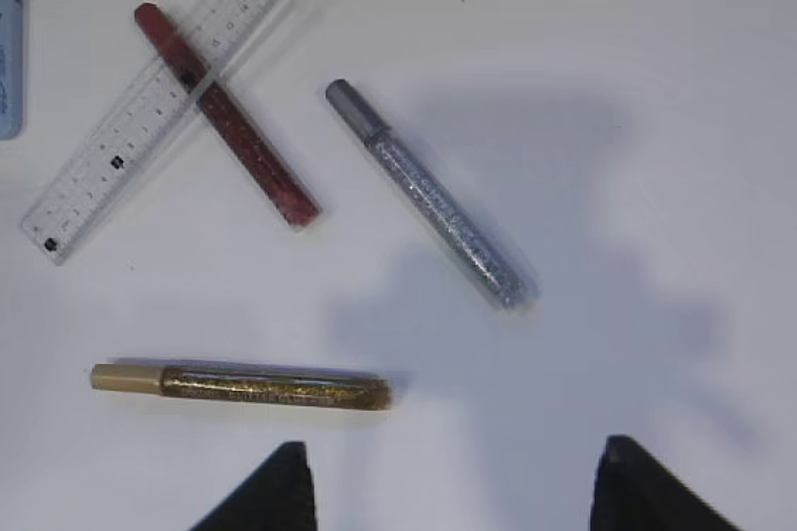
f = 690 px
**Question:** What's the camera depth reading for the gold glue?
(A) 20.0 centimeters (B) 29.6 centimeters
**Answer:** B

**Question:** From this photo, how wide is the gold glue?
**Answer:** 1.7 centimeters

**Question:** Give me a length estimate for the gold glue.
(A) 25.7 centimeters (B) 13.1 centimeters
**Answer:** B

